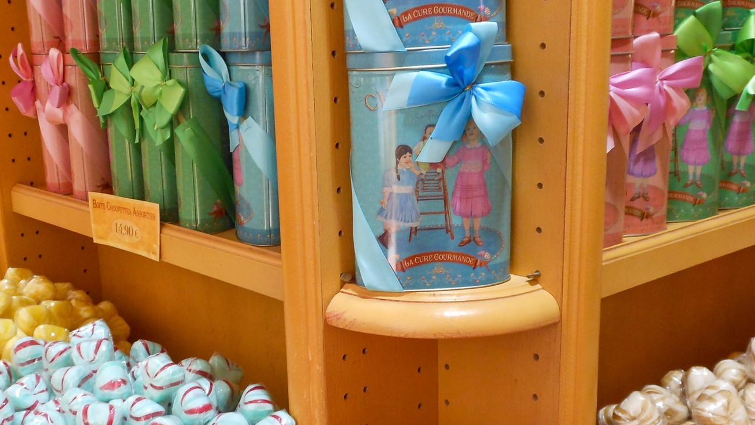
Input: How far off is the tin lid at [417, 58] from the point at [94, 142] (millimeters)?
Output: 491
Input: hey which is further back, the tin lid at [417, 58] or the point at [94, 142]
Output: point at [94, 142]
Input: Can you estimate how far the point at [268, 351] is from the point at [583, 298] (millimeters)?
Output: 375
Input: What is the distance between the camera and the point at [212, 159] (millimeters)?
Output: 990
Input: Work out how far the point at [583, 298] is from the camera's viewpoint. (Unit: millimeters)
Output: 827
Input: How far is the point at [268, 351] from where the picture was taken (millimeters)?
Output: 1080
